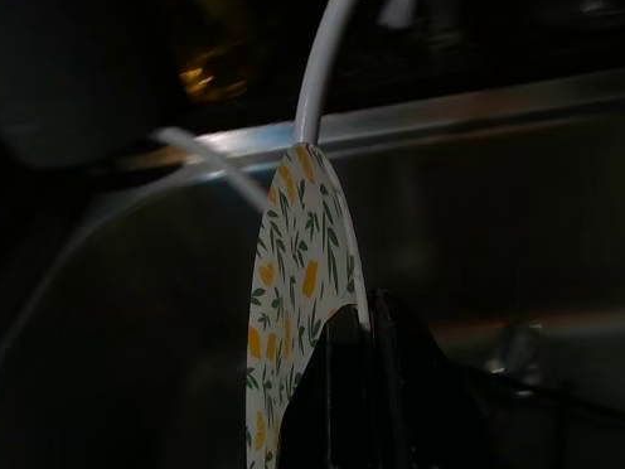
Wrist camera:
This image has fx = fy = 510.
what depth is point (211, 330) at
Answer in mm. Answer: 403 mm.
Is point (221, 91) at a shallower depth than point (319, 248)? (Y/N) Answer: N.
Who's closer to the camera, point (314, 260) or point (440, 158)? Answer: Point (314, 260).
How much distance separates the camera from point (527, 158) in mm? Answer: 319 mm.
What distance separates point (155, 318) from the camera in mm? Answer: 366 mm.
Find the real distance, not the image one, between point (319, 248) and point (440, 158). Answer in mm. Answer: 208 mm.
